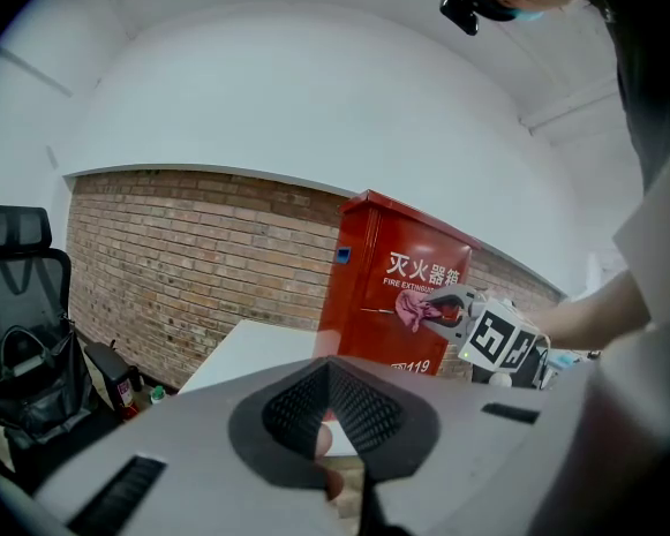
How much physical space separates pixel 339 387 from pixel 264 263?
786mm

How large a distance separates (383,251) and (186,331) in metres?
1.080

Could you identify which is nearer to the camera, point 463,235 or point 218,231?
point 463,235

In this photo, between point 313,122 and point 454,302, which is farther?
point 313,122

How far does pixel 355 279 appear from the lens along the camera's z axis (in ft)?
1.064

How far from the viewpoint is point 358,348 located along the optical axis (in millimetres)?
336

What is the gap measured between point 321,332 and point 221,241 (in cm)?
66.7

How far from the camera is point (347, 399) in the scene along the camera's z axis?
84mm

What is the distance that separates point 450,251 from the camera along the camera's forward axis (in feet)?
1.242

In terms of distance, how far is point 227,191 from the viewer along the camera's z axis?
73.4cm

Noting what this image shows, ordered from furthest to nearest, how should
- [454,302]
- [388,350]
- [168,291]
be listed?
1. [168,291]
2. [388,350]
3. [454,302]

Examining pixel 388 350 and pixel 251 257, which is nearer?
pixel 388 350

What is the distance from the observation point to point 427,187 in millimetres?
757

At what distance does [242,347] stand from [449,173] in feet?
4.137

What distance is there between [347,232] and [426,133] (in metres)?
0.839

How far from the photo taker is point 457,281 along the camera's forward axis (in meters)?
0.399

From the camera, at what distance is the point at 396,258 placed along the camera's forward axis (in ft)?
1.112

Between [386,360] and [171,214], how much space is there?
1.149 metres

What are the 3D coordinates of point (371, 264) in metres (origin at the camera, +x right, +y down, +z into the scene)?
(0.070, -0.007, 0.326)

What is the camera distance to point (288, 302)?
2.719 feet

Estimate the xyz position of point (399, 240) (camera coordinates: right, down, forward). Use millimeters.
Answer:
(129, -55, 336)

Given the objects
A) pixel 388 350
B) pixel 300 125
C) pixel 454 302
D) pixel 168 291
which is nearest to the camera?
pixel 454 302

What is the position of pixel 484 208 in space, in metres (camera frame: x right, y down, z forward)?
(0.893, -0.358, 0.836)
